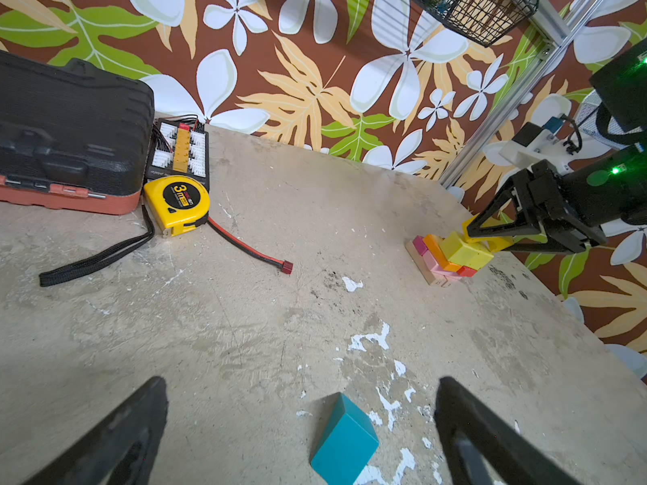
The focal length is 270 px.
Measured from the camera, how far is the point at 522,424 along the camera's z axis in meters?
0.32

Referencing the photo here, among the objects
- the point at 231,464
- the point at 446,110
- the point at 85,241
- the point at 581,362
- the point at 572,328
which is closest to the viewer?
the point at 231,464

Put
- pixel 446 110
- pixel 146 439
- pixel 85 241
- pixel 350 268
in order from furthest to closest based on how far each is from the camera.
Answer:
pixel 446 110, pixel 350 268, pixel 85 241, pixel 146 439

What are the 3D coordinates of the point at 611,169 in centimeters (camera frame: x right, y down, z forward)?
(26.8, -6.4, 27.8)

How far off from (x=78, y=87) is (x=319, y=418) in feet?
1.22

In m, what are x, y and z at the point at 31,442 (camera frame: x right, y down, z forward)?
(-0.153, 0.098, 0.131)

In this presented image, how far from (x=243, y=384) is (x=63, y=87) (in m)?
0.32

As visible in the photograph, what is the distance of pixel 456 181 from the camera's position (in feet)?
2.93

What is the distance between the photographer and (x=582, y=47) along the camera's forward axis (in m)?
0.67

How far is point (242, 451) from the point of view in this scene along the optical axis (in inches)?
6.87

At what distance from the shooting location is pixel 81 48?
349mm

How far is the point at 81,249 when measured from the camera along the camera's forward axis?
207 mm

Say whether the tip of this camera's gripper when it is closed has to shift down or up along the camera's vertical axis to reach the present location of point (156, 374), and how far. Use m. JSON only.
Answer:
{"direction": "down", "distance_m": 0.034}

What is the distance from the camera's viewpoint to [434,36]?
0.56m

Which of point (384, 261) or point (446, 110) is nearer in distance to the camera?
point (384, 261)

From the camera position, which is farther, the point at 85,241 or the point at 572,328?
the point at 572,328

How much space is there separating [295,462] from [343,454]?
1.31 inches

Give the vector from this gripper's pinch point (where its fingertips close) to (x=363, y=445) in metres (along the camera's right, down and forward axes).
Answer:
(0.035, 0.080, 0.097)

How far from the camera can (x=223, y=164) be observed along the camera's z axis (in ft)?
1.27

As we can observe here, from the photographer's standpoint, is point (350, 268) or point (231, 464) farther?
point (350, 268)

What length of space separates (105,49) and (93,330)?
39.6 cm

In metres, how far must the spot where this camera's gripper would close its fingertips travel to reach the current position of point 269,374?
0.14

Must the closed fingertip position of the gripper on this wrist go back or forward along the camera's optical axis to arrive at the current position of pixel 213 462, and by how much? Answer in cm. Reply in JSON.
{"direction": "forward", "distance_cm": 6.9}

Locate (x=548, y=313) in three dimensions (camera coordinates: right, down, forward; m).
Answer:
(0.415, 0.123, 0.544)

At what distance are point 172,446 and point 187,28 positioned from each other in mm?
484

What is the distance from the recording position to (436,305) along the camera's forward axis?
0.39 metres

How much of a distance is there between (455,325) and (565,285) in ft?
1.58
